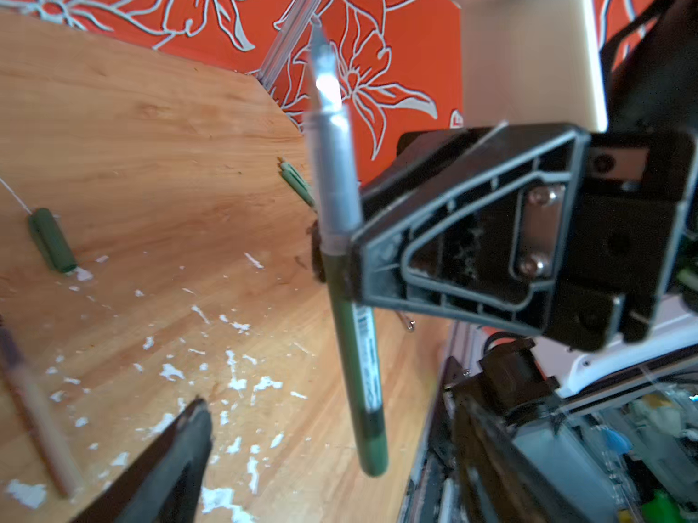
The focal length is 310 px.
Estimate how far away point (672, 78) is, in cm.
12.9
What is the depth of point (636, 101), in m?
0.14
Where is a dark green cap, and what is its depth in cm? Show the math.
Position in the image: (52, 241)
Opposite edges: (34, 209), (67, 273)
Apparent size = √((67 − 34)² + (273 − 209)²) = 72 px
Actual size ≈ 6.0 cm
Distance = focal length × actual size ÷ apparent size = 310 × 6.0 ÷ 72 = 25.8 cm
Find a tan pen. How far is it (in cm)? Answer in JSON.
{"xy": [30, 402], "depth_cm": 19.4}
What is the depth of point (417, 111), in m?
0.69
